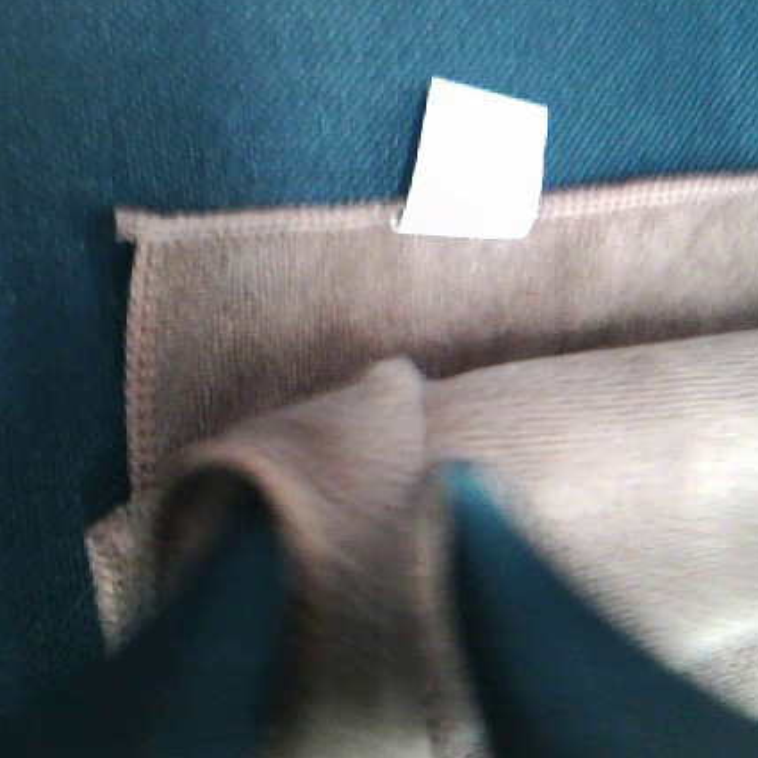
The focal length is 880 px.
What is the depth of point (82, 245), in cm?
15.9
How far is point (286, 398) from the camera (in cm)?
17.0
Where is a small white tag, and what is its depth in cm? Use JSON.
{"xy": [471, 161], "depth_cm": 18.8}
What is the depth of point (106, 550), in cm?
15.4
